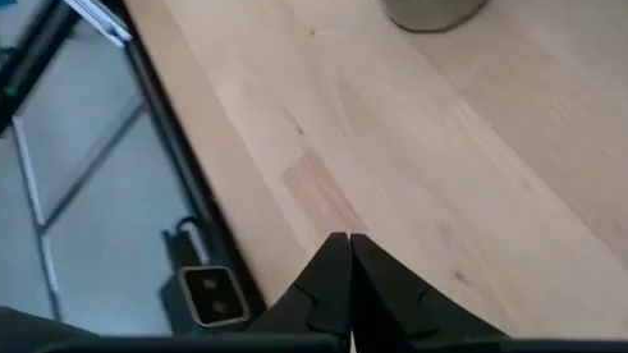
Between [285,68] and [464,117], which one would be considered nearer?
[464,117]

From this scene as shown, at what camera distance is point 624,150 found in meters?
0.20

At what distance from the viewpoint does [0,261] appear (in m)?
2.27

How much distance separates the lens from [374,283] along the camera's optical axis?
77 millimetres

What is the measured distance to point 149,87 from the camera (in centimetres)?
40.7

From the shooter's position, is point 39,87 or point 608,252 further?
point 39,87

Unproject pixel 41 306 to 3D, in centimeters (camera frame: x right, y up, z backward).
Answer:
(-130.8, -62.4, -196.5)

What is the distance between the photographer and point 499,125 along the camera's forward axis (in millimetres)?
228

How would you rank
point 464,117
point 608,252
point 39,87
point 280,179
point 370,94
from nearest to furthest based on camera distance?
1. point 608,252
2. point 464,117
3. point 370,94
4. point 280,179
5. point 39,87

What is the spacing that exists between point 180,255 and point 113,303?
1.60 metres

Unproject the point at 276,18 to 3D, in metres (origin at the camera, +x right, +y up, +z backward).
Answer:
(-0.030, 0.127, -0.333)

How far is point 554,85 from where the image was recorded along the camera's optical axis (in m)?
0.22

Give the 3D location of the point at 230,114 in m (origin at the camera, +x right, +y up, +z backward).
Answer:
(-0.069, 0.051, -0.344)

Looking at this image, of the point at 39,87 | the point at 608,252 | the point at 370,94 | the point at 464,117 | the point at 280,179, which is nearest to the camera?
the point at 608,252

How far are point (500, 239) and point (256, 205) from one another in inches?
6.70

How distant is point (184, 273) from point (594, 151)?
0.24 metres

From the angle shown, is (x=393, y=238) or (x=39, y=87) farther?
(x=39, y=87)

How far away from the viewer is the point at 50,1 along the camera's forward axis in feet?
1.71

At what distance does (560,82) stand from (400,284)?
7.58 inches

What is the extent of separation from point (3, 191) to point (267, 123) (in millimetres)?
2774

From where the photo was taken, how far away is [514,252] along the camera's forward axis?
0.21 m

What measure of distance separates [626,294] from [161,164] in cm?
34.6

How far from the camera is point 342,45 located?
0.29m
